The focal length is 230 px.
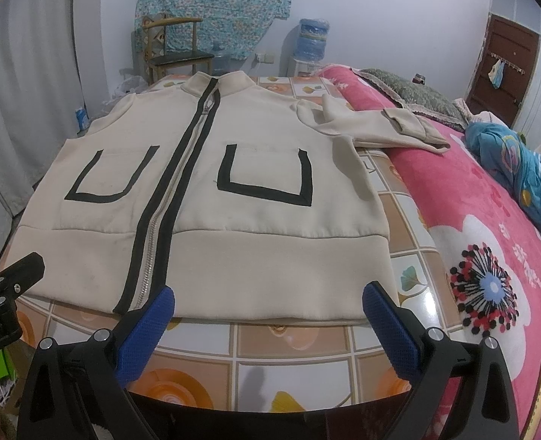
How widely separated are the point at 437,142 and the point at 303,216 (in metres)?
0.376

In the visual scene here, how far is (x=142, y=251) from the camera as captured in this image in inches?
7.96

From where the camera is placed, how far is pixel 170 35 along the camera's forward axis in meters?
1.418

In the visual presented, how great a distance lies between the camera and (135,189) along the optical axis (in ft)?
0.838

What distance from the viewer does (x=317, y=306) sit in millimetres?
186

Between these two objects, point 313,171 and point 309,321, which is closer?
point 309,321

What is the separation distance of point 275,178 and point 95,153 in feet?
1.008

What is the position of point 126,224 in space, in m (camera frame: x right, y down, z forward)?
(-0.157, 0.005, 0.218)

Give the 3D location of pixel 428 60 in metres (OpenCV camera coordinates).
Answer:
(1.656, -1.662, 1.559)

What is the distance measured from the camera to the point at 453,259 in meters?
0.223

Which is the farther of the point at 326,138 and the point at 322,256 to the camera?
the point at 326,138

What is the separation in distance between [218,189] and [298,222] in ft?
0.328

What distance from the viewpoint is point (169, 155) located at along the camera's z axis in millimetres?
310

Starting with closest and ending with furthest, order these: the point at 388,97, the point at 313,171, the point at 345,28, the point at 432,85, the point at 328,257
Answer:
the point at 328,257 → the point at 313,171 → the point at 388,97 → the point at 345,28 → the point at 432,85

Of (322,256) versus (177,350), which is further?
(322,256)

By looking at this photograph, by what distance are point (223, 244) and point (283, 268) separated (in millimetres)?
62

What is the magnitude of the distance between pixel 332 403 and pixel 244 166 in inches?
11.32

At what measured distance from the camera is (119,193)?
24.9 cm

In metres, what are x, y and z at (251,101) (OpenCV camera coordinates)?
(-0.041, -0.259, 0.461)

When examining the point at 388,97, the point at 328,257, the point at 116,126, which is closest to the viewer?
the point at 328,257

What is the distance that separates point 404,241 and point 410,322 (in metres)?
0.192

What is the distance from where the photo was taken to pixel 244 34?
5.061 feet

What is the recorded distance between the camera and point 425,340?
0.059 meters
